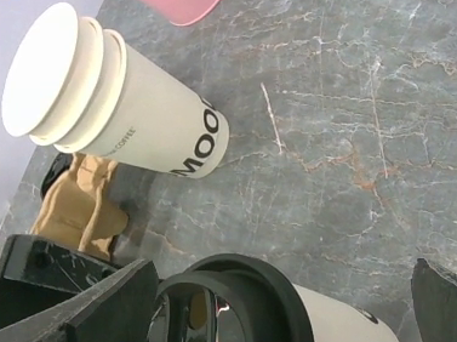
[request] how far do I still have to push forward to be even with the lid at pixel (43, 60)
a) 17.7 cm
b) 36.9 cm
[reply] a
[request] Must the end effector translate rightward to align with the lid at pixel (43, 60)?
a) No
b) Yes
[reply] a
